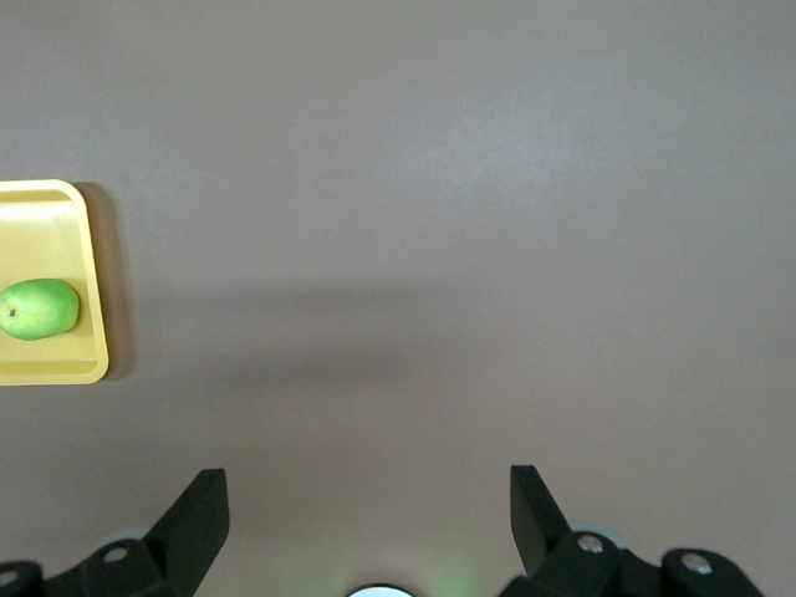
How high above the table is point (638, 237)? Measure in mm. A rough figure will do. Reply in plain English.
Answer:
It's 0 mm up.
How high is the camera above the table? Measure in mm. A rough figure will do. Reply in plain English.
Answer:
It's 599 mm up.
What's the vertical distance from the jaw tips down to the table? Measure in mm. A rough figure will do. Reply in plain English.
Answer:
I'd estimate 451 mm.
